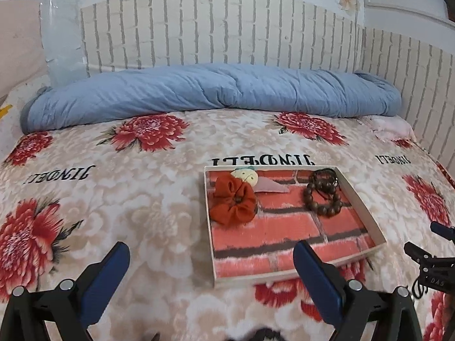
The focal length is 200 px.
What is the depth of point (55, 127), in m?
0.67
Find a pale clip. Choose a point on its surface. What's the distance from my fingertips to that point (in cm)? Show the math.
Where the fingertips would meet: pixel (209, 239), depth: about 13.1 cm
Pale clip: pixel (244, 174), depth: about 37.3 cm
Ahead = object depth - fingertip depth = 37.3 - 13.1 = 24.2 cm
Right of the fingertips: about 6.5 cm
Down from the fingertips: about -5.9 cm
Distance = sqrt(ahead^2 + right^2 + down^2) = sqrt(24.2^2 + 6.5^2 + (-5.9)^2) = 25.7 cm
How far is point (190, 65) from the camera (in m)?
0.85
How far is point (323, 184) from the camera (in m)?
0.39
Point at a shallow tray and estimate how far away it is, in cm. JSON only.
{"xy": [368, 214], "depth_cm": 31.5}
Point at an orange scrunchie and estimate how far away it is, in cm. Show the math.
Location: (233, 203)
Opposite edges: (212, 196), (257, 208)
Size in pixels = sqrt((257 - 212)^2 + (208 - 196)^2) = 47 px
Actual size: about 8.1 cm
Depth = focal length * actual size / size in pixels = 200 * 8.1 / 47 = 34.5 cm
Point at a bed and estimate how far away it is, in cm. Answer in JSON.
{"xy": [145, 182], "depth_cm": 41.5}
